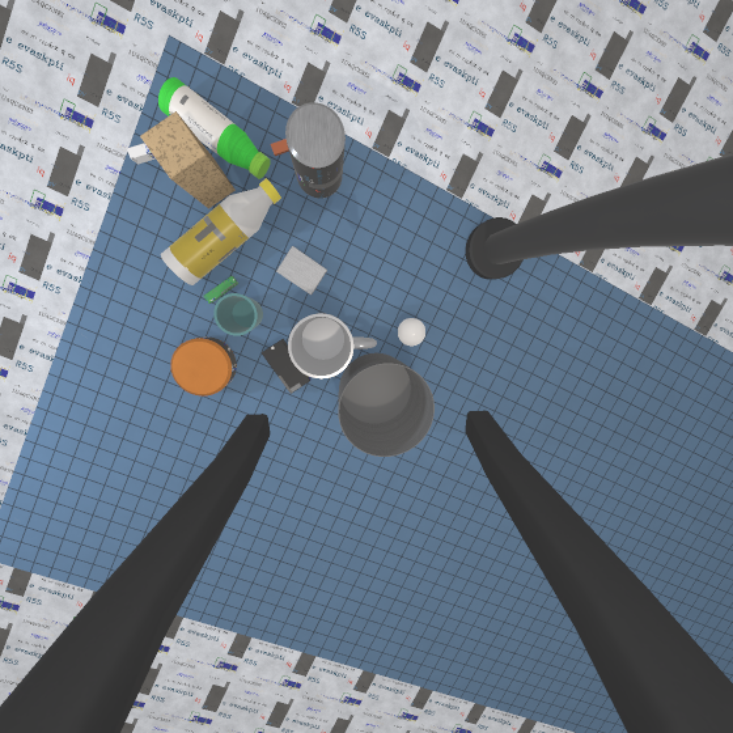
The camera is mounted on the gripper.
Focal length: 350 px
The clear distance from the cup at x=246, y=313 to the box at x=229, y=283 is 18 millimetres.
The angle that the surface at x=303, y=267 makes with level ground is 0°.
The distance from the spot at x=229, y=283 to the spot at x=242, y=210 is 106 millimetres.
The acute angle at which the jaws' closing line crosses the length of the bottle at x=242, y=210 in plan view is 38°.
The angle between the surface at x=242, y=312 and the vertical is 90°.
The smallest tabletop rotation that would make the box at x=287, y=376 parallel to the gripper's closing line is 58°.
